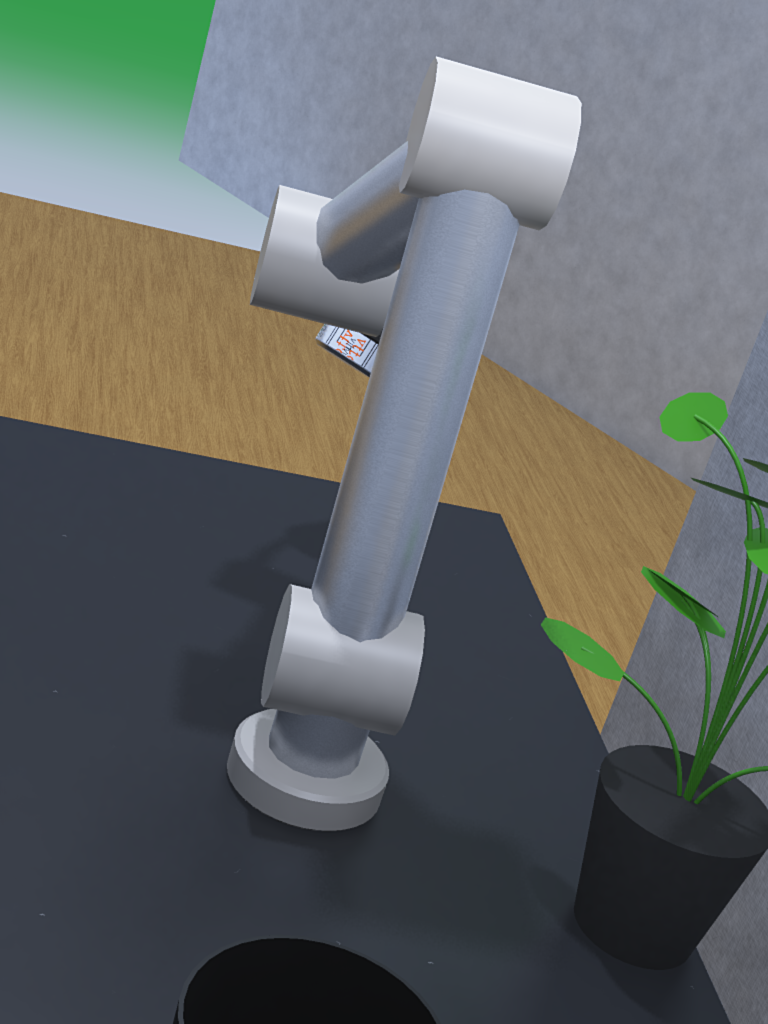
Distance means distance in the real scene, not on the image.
How far from pixel (471, 310) is pixel (735, 876)? Tell me briefly.

Best guess: 0.47 meters.

What's the camera's distance to pixel (754, 858)? Tell me briefly.

1.26 meters or so.

Relative to pixel (735, 876), how far back does pixel (702, 128) sit? Tell me briefly.

It's 3.16 meters farther away.

Distance, pixel (238, 260) to pixel (754, 858)? Tell me briefly.

Approximately 4.18 meters.

Give me the depth of pixel (471, 310). Tell me briefly.

Roughly 1.24 meters from the viewpoint.

